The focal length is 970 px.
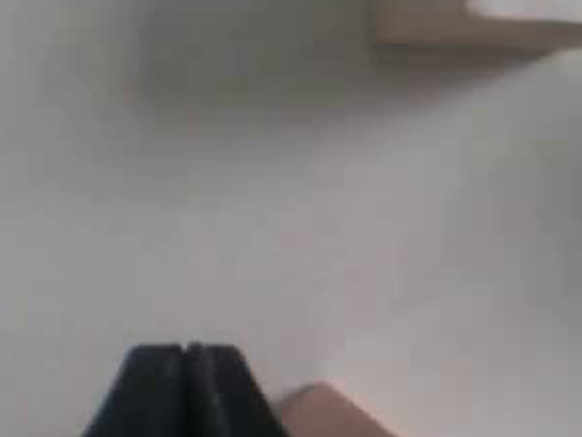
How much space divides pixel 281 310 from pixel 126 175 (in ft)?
0.118

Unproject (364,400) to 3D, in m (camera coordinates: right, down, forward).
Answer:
(0.013, 0.032, 0.178)

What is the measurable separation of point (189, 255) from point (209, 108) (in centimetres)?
2.6

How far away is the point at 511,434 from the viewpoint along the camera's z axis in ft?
0.611

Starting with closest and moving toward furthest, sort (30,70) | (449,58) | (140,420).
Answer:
(140,420) → (30,70) → (449,58)

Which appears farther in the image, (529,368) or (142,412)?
(529,368)

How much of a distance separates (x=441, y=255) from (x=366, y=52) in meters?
0.039

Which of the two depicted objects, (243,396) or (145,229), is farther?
(145,229)

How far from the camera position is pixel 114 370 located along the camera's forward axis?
6.51 inches

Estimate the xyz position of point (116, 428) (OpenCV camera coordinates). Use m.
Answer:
(-0.017, 0.020, 0.093)

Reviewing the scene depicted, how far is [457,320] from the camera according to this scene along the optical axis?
0.182 m

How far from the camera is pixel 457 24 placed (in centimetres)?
14.8

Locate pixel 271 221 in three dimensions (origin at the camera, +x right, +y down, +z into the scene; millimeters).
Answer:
(-3, 1, 172)

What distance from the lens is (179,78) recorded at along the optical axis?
0.166m

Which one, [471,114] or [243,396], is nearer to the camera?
[243,396]

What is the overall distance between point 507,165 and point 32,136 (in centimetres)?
8.6

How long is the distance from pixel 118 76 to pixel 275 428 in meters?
0.084

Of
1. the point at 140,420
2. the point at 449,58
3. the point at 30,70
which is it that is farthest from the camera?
the point at 449,58

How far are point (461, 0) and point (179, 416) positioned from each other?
7.3 centimetres

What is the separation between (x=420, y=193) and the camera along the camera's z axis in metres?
0.179

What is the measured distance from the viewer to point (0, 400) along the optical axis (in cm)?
16.0

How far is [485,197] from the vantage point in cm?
18.3

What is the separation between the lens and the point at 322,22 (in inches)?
6.77
